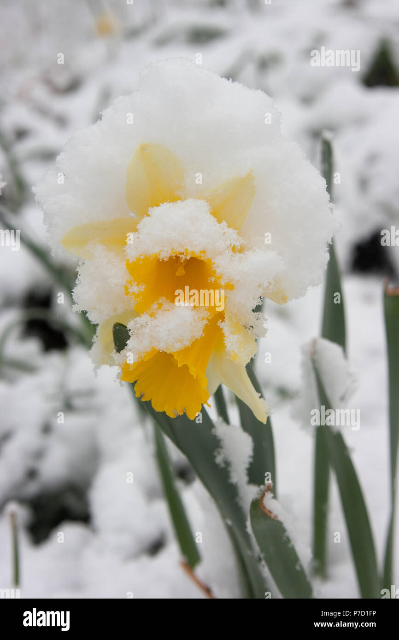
Q: Where along the depth axis is the narrow strap leaf @ column 351, row 505, counting from the camera (millimeters)? Leave out the unit.
A: 203
Q: What is the depth value of the green leaf @ column 336, row 336 (millimeters)? Leave out the unit.
A: 222
Q: How far would I have to move to get from the green leaf @ column 336, row 336 to the narrow strap leaf @ column 351, row 505 in a straight line (millimeters)? Leave out the unit.
A: 55
